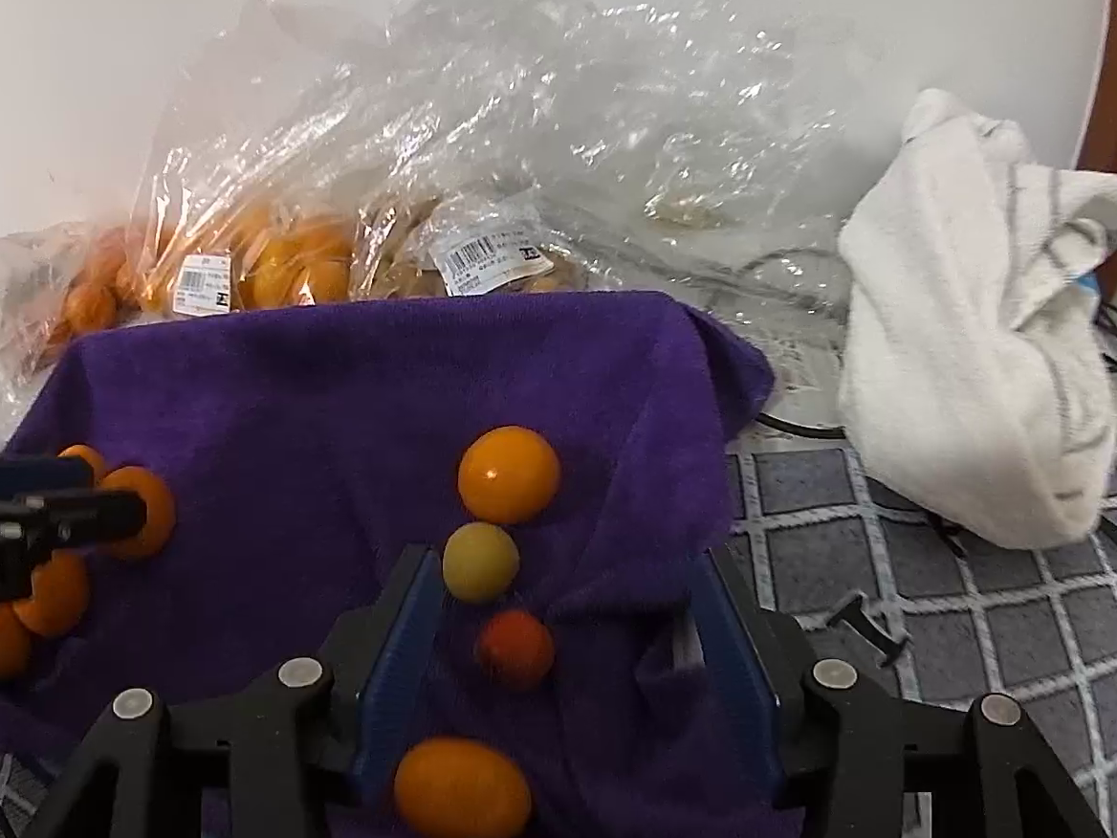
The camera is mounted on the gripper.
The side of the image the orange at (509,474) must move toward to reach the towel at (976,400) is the right.
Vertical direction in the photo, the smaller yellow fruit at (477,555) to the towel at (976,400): up.
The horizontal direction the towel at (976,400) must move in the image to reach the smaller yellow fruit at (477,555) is left.
